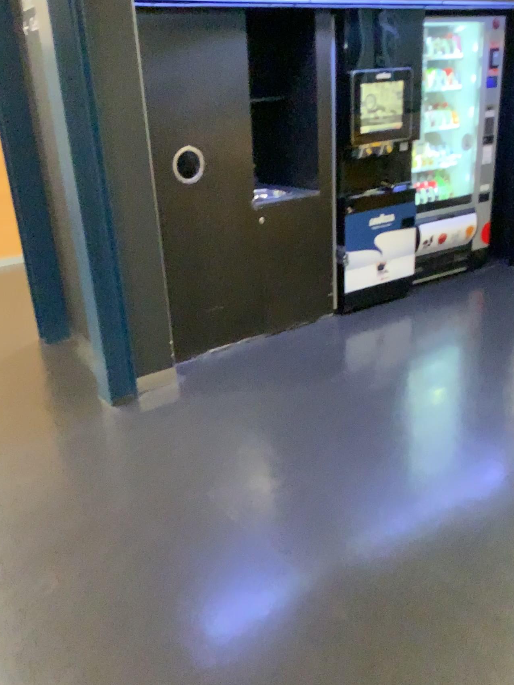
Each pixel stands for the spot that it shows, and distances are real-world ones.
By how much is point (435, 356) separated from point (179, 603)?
2181mm

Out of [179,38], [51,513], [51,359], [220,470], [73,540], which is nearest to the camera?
[73,540]

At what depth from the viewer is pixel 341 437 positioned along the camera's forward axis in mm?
2853

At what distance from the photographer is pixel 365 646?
179cm

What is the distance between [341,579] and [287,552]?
22 centimetres

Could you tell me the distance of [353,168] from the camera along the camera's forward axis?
4.17 meters

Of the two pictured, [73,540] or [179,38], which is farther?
[179,38]

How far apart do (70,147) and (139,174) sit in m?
0.39

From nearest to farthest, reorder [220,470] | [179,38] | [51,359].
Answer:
[220,470], [179,38], [51,359]

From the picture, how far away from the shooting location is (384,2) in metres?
3.47

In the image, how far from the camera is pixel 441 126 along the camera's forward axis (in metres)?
4.79

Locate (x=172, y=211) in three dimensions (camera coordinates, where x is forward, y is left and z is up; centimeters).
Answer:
(343, 46, 71)

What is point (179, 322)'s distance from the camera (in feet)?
12.0

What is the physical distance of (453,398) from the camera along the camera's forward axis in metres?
3.13

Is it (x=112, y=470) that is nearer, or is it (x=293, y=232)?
(x=112, y=470)

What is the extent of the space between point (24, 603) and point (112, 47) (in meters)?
2.24

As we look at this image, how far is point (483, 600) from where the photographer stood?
6.27 ft

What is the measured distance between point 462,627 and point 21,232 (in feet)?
10.6

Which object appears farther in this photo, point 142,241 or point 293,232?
point 293,232

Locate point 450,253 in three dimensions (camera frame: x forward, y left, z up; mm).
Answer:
(4979, -1510, 697)

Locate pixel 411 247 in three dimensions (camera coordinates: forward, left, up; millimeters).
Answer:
(4606, -1115, 689)

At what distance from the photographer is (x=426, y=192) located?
4765 mm

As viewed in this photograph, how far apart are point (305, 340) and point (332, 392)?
2.31 ft
